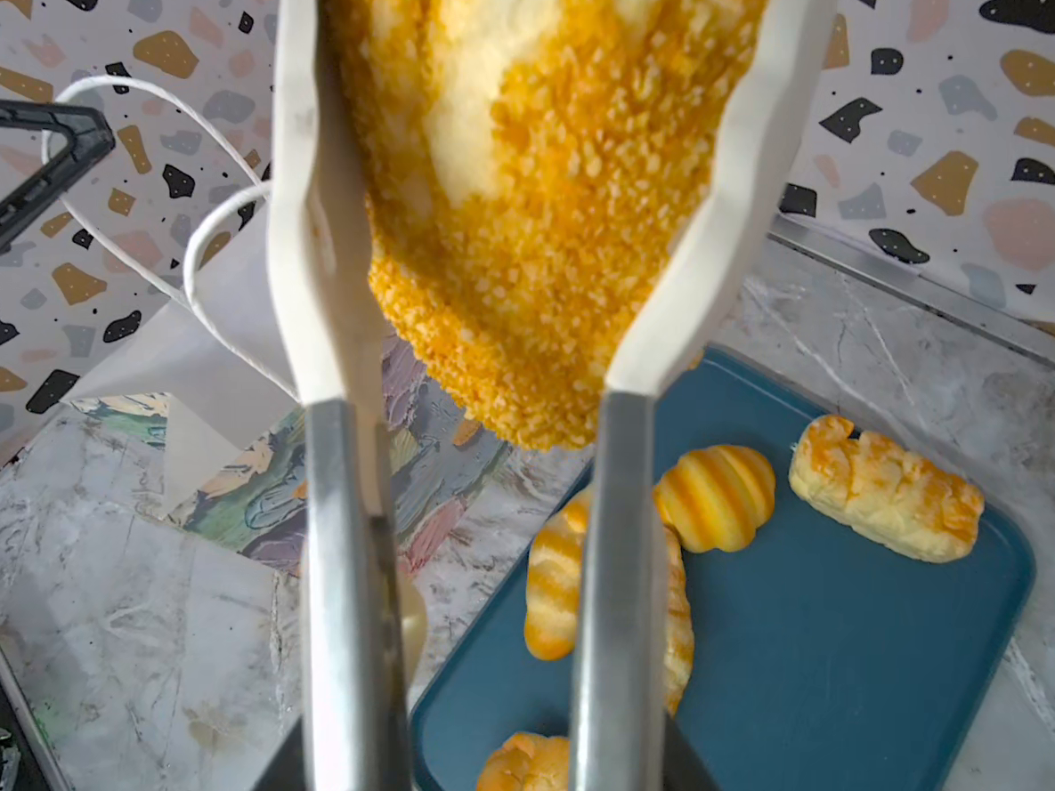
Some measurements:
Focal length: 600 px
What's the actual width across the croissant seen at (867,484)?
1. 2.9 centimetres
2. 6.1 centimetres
2. 6.1 centimetres

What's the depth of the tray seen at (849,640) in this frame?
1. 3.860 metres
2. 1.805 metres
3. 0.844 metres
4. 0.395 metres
4. 0.395 metres

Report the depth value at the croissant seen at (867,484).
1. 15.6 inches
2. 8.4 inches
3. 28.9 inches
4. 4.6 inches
1. 15.6 inches

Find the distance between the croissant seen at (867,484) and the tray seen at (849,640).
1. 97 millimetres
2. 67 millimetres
1. 97 millimetres

